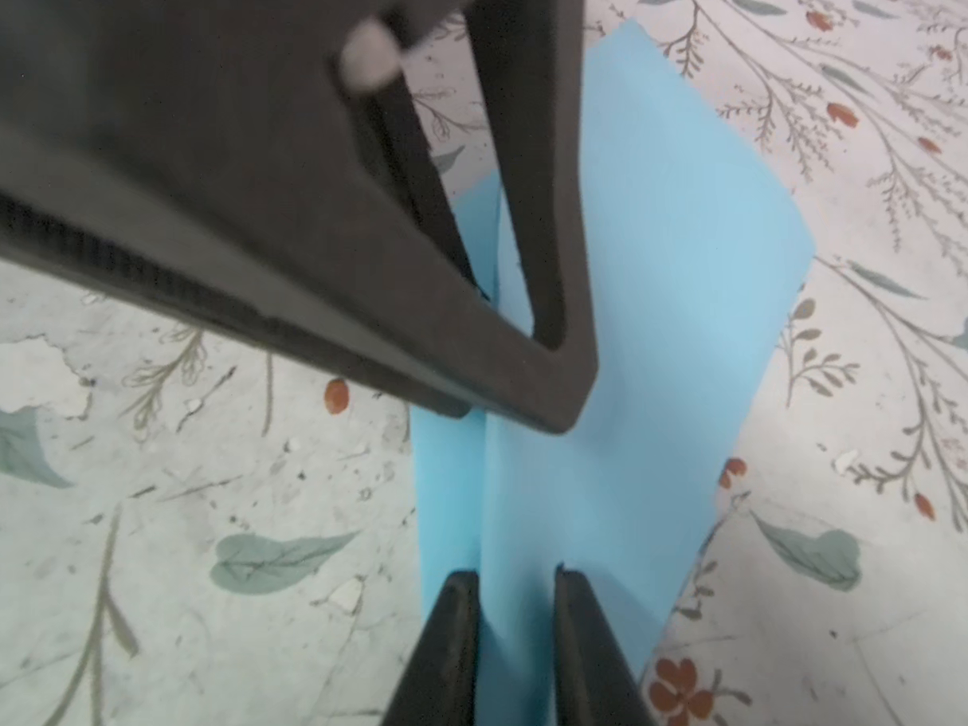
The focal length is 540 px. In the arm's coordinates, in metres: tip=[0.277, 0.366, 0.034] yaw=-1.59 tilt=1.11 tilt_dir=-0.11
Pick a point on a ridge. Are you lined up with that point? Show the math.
Ridge: pixel (668, 287)
Spot straight below the gripper: (508, 607)
Offset right in the picture ~ 0.047 m
Offset up in the picture ~ 0.079 m
Picture right, in the arm's axes = (cos(yaw), sin(yaw)) = (cos(-1.59), sin(-1.59)) = (-0.019, -1.000)
Picture up, in the arm's axes = (-sin(yaw), cos(yaw)) = (1.000, -0.019)
Move = offset right * picture right + offset up * picture up = 0.047 * (-0.019, -1.000) + 0.079 * (1.000, -0.019) = (0.078, -0.049) m
Goal = tip + move = (0.277, 0.366) + (0.078, -0.049) = (0.355, 0.317) m
Length of the move = sqrt(0.078**2 + (-0.049)**2) = 0.092 m
Lined up (within 0.02 m)? 0.092 >= 0.02, so no
